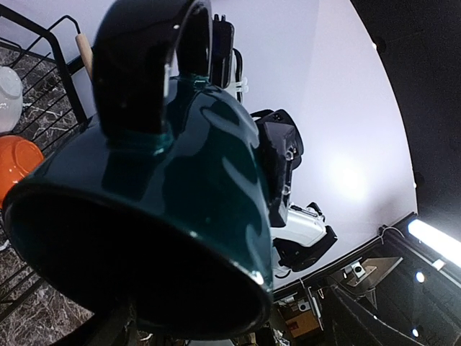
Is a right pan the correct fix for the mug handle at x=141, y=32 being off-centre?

No.

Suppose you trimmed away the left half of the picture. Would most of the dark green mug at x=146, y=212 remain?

No.

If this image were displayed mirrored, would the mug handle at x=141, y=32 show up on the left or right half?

Right.

